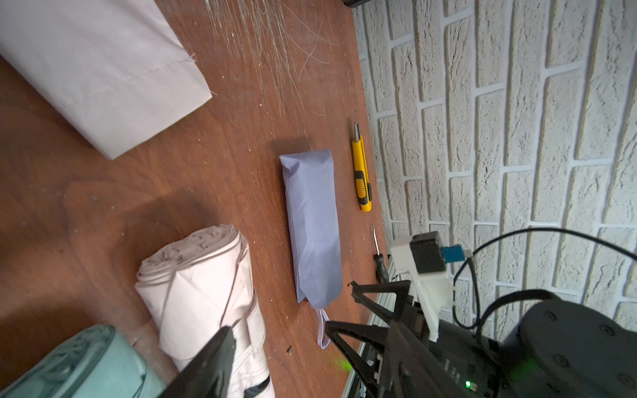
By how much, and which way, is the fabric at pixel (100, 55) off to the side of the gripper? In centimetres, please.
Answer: left: 10.2 cm
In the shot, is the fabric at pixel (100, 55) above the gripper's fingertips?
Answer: yes
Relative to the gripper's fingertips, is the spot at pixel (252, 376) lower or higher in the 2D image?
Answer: lower
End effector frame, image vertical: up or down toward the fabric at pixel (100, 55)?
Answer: up
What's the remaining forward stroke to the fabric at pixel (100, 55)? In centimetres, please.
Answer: about 6.3 cm
